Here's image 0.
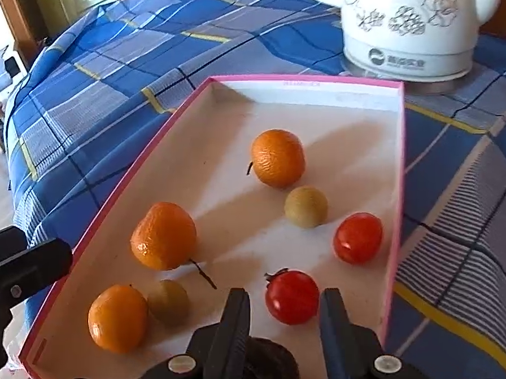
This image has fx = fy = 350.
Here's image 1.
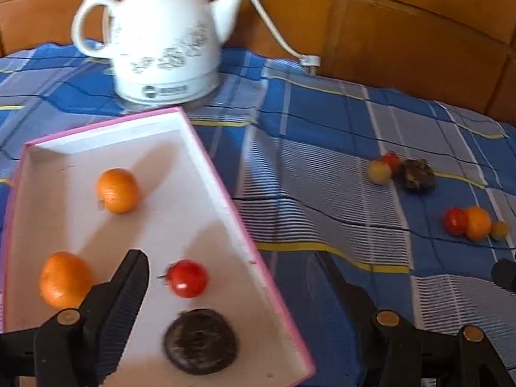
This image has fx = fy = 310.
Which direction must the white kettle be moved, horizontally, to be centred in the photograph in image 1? Right.
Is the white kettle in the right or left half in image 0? Right.
